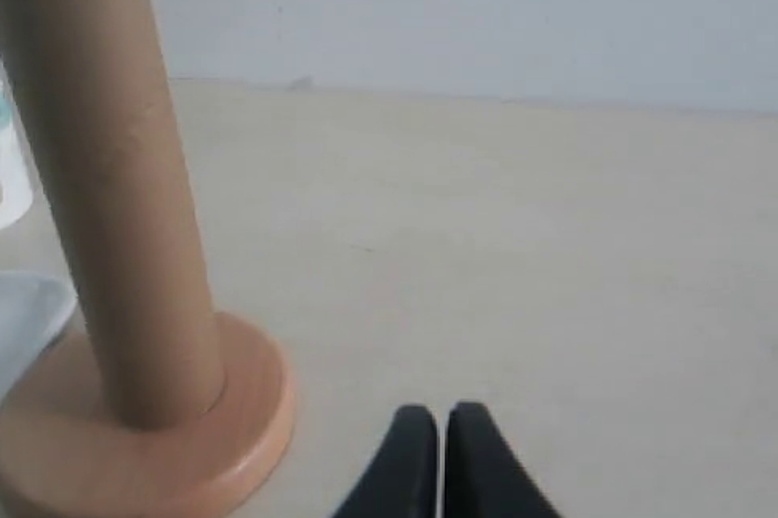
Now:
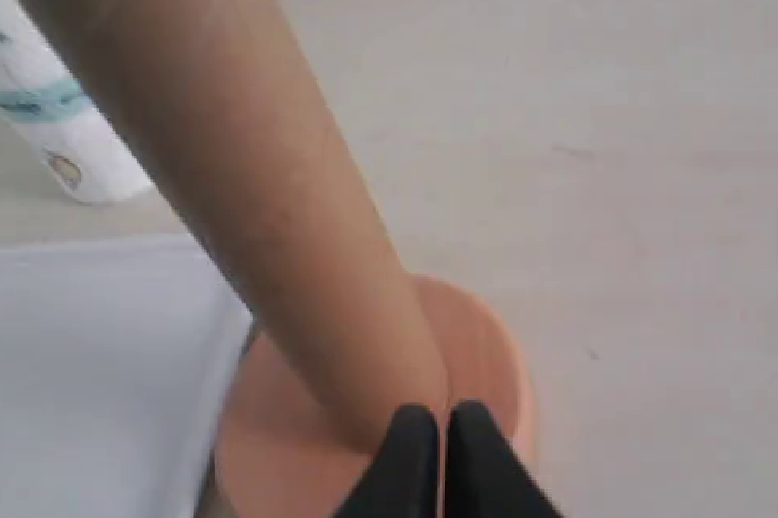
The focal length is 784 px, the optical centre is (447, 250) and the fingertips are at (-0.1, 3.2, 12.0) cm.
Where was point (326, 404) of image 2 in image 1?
[110, 375]
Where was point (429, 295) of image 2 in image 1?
[225, 324]
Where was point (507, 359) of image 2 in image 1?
[278, 385]
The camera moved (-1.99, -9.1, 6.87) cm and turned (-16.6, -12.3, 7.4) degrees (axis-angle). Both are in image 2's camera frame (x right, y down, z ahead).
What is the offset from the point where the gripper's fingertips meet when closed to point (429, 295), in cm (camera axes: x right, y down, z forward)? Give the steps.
In image 1: (225, 324)
Lens distortion: small
Corrected for the turn = (225, 324) rotated by (16.6, 12.3, -7.4) degrees = (395, 113)
Parallax in y = 113 - 295 = -182 px
Pixels from centre = 113 - 250 = -137 px
Depth = (focal length * move down - pixels from centre * move ahead) / parallax = (784 * (-9.1) - (-137) * 6.87) / (-182) = (-7134.4 - (-941.19)) / (-182) = -6193.21 / (-182) = 34.0 cm
Right of the camera = (x - centre x) * depth / focal length = (429 - 447) * 34.0 / 784 = -0.8 cm
Down from the camera = (y - centre y) * depth / focal length = (295 - 250) * 34.0 / 784 = 2.0 cm
From the fingertips = (right, down, depth) - fingertips = (-0.8, 2.0, 34.0) - (-0.1, 3.2, 12.0) = (-0.7, -1.2, 22.0) cm
Between the fingers? no
